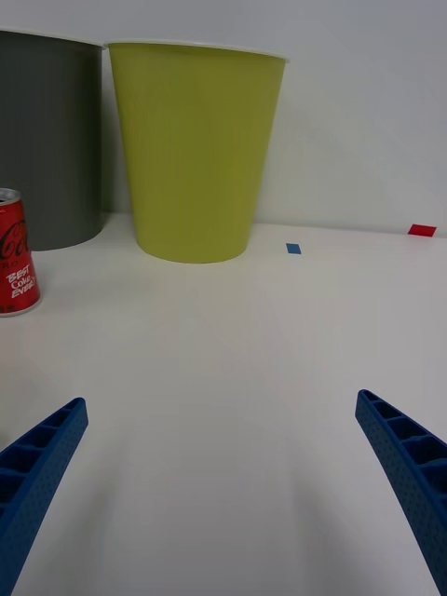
I wonder if pixel (x=221, y=124) is further away from the camera than pixel (x=311, y=375). Answer yes or no.
yes
need distance the light green bin at pixel (x=193, y=154) to the gray bin at pixel (x=47, y=141)
(in inches)
6.4 in
Is the gray bin at pixel (x=47, y=141) further back in the scene than the red can at pixel (x=16, y=252)? Answer yes or no.
yes
Tell me which of the light green bin at pixel (x=193, y=154) and pixel (x=278, y=556) sits nearer to the lens.
pixel (x=278, y=556)
